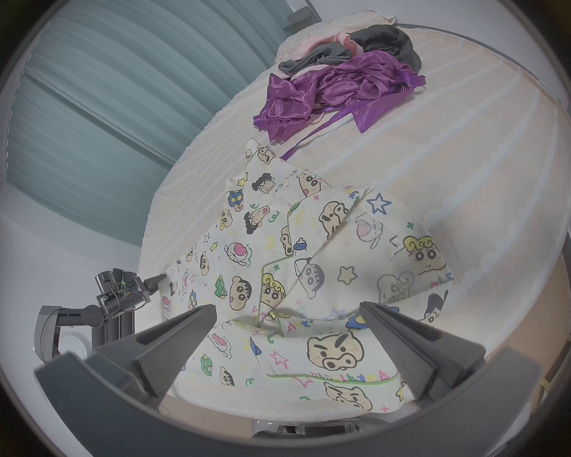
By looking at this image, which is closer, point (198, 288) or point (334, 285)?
point (334, 285)

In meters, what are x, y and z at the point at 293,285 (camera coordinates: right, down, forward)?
(0.011, 0.076, 0.202)

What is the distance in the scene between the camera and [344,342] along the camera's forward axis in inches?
4.28

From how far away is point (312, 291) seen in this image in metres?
0.18

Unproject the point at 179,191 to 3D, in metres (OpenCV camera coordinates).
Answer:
(-0.510, -0.177, 0.660)

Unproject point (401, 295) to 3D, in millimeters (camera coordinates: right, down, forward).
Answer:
(116, 66, 129)

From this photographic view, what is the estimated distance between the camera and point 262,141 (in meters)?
0.38

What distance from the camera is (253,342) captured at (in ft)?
0.55

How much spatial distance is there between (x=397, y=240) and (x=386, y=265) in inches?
1.17

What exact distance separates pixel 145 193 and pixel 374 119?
6.830 feet

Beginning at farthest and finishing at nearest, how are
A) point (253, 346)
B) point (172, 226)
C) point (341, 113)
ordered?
point (172, 226), point (341, 113), point (253, 346)

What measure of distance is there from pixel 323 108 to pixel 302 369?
437 millimetres

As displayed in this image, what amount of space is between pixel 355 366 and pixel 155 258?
2.656 ft

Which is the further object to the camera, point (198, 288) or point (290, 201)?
point (198, 288)

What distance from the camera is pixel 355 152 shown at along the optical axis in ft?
0.72

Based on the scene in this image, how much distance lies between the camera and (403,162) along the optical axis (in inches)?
6.82

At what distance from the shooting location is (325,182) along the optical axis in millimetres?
225

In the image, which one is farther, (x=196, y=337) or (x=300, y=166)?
(x=300, y=166)

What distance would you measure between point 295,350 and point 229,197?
0.30 m

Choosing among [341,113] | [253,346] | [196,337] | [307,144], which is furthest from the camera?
[307,144]

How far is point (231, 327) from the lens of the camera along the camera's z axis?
0.21 metres

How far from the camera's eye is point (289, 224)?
0.22 meters

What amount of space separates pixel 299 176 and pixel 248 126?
1.219 ft
